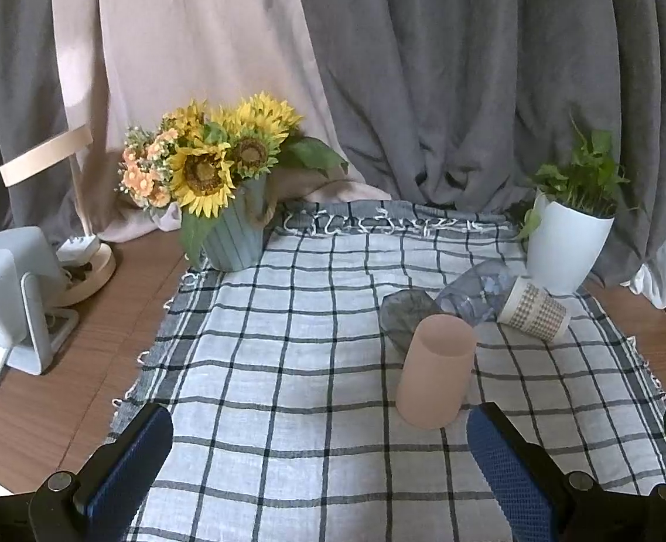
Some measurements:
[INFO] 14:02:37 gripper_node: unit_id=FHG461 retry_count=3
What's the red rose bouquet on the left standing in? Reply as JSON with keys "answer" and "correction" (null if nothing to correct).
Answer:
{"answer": "a grey ribbed vase", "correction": "the big flowers are yellow sunflowers, not red roses"}
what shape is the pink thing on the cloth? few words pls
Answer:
roughly a cylinder
Is the sunflower vase seen at (230, 234) further away from the camera than the spot seen at (89, 375)? Answer in JSON.
Answer:
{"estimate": true}
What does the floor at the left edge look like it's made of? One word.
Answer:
Wood
is the pink cup seen at (435, 372) nearer to camera compared to the checked cloth seen at (300, 375)
Answer in JSON.
Answer:
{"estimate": true}
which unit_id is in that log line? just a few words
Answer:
unit_id is FHG461
